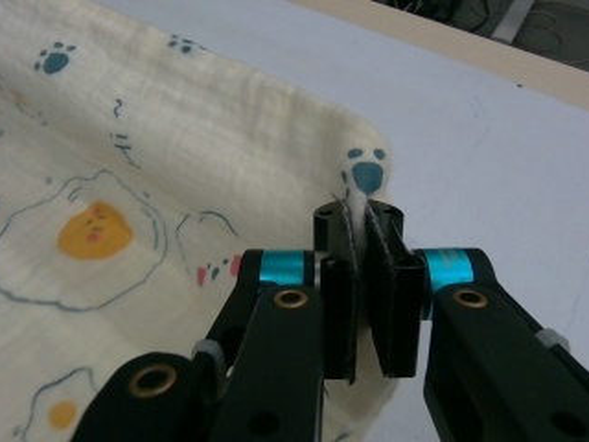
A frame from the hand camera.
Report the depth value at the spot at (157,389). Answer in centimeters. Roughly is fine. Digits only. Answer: 5
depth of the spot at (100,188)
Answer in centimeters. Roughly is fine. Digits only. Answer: 19
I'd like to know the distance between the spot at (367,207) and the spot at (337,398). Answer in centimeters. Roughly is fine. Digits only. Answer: 8
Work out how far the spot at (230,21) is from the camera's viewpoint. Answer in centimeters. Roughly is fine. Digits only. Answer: 30
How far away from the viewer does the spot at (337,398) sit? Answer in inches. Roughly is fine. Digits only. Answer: 5
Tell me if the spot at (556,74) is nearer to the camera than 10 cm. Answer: no
